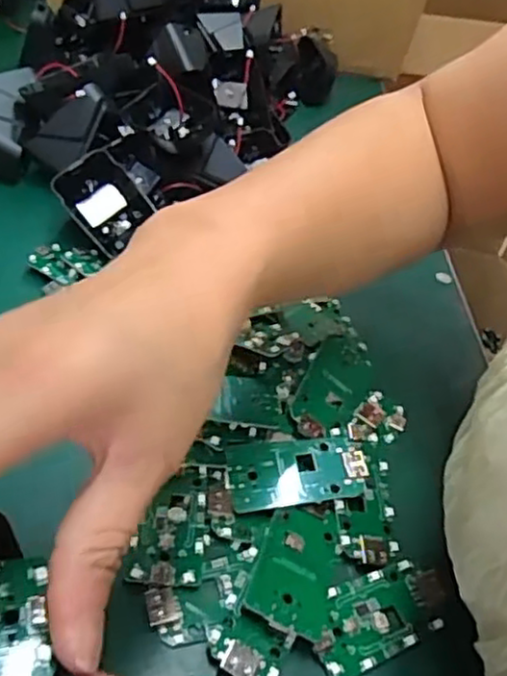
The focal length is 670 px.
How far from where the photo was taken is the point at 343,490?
309 mm

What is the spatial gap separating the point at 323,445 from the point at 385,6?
49.1 cm

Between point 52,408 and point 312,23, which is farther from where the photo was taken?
point 312,23

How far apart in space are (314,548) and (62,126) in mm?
309

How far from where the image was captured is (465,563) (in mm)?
212

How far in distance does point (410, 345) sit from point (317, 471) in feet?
0.41

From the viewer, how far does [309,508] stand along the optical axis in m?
0.31

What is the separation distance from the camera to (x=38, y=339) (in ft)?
0.52

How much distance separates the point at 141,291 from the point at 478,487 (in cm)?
11.0

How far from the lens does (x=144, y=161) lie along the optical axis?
1.483ft

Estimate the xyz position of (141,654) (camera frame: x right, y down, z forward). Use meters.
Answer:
(-0.043, 0.119, 0.259)

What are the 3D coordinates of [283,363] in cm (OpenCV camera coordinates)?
(1.4, 1.2, 35.0)

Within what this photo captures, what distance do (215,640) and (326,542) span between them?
65mm

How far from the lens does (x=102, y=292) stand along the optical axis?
0.602 feet

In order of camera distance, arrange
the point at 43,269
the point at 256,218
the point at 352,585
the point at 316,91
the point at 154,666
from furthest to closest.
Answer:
1. the point at 316,91
2. the point at 43,269
3. the point at 352,585
4. the point at 154,666
5. the point at 256,218

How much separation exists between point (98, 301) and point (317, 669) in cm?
17.6

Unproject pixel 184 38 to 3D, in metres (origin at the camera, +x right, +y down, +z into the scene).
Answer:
(-0.054, -0.231, 0.501)

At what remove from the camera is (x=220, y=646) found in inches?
10.31

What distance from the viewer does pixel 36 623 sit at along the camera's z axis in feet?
0.57

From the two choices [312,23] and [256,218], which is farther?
[312,23]

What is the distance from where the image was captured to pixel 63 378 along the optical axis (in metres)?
0.16

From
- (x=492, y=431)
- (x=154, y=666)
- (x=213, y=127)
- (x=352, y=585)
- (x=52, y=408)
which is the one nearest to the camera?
(x=52, y=408)

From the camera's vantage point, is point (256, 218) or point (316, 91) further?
point (316, 91)
